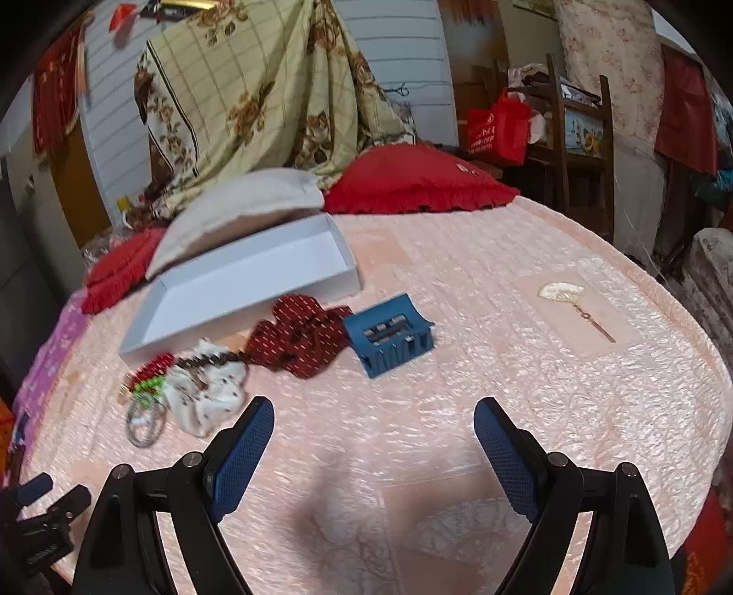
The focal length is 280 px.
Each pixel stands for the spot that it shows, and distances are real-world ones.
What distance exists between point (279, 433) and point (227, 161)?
1.060 m

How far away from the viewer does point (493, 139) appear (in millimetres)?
848

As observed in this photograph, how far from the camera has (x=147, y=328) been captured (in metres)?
0.344

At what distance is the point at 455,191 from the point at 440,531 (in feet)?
1.671

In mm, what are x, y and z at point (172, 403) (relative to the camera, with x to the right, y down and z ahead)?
(-159, 64, 181)

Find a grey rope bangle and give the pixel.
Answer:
(144, 423)

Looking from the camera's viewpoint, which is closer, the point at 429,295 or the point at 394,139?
the point at 429,295

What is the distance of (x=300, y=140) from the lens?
2.812 ft

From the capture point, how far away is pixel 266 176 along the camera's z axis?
0.510 meters

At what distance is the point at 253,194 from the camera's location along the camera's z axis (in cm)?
46.8

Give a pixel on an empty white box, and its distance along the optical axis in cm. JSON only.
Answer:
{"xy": [247, 288], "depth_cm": 36.6}

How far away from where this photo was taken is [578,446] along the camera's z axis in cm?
14.4

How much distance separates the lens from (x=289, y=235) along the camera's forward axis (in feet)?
1.474

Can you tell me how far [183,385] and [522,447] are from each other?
0.247 m

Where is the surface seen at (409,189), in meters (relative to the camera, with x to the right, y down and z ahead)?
(0.075, -0.254, 0.483)

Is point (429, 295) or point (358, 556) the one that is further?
point (429, 295)

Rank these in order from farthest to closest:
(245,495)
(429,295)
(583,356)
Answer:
(429,295)
(583,356)
(245,495)

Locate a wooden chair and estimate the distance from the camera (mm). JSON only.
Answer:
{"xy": [577, 137], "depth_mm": 689}

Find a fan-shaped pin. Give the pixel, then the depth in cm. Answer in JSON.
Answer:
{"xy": [573, 302], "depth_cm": 24.9}

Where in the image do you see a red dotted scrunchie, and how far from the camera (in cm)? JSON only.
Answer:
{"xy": [298, 339], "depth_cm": 23.7}

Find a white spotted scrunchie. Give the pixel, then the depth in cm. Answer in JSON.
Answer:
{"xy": [205, 393], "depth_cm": 20.6}

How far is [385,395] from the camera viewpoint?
212 millimetres

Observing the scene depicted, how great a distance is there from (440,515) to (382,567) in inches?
1.85
